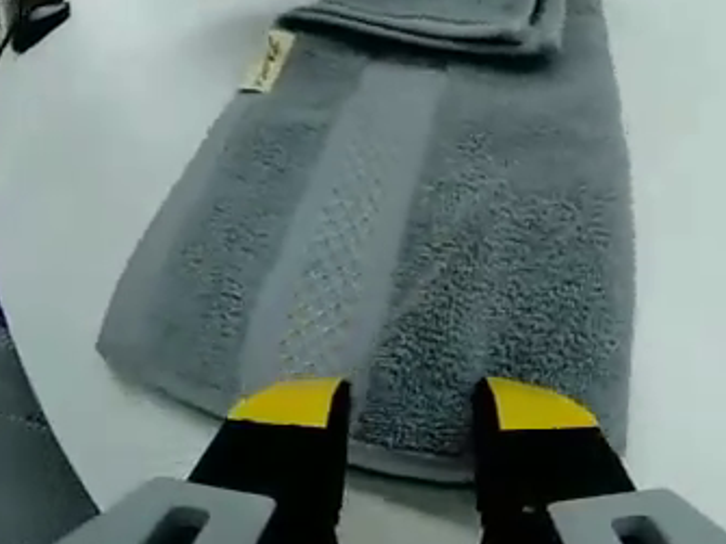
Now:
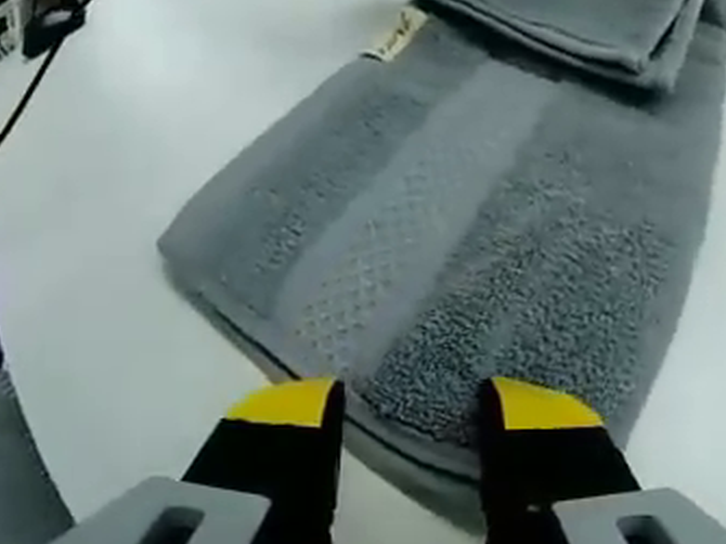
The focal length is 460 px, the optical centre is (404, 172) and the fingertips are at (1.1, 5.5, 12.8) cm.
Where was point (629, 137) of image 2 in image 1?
[533, 106]
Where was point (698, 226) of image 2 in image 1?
[626, 176]
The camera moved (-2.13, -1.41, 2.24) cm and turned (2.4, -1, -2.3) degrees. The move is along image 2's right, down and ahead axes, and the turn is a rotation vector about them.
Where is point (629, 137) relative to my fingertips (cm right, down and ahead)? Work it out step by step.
Match in image 1: (533, 106)
Lens distortion: too large to triangulate
Depth by eye ≈ 16.9 cm
Right of the camera ≈ 9.0 cm
Down from the camera ≈ -1.4 cm
From the fingertips = (right, down, depth) - fingertips = (9.0, -1.4, 16.9) - (1.1, 5.5, 12.8) = (7.9, -6.9, 4.1) cm
Would closing now pinch that exact spot? no
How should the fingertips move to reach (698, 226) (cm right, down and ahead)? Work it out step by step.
Match in image 1: (626, 176)
Lens distortion: too large to triangulate
Depth by eye ≈ 13.8 cm
Right of the camera ≈ 10.4 cm
Down from the camera ≈ 1.9 cm
From the fingertips = (right, down, depth) - fingertips = (10.4, 1.9, 13.8) - (1.1, 5.5, 12.8) = (9.3, -3.6, 1.0) cm
Would closing now pinch that exact spot? no
